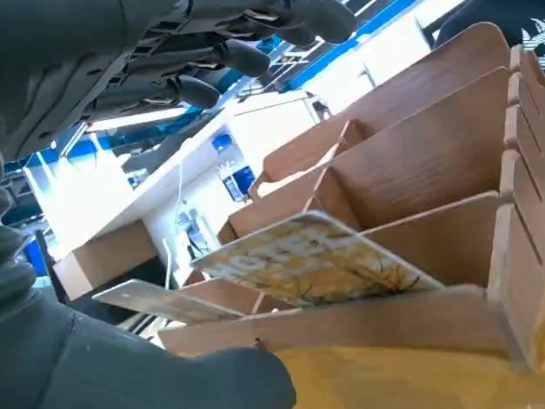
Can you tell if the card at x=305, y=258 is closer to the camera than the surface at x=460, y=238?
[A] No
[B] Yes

B

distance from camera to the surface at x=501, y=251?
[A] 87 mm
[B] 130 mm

A

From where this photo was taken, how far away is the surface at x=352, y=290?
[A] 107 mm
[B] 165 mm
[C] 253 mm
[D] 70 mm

A

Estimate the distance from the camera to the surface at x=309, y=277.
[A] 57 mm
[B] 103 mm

B

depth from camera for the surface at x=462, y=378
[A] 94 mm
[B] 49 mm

A

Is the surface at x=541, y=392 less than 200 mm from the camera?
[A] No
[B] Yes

B

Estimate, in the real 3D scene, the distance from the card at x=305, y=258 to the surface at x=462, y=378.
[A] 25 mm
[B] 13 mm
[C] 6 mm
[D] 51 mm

D

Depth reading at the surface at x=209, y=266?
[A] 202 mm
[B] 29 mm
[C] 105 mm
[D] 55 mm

C

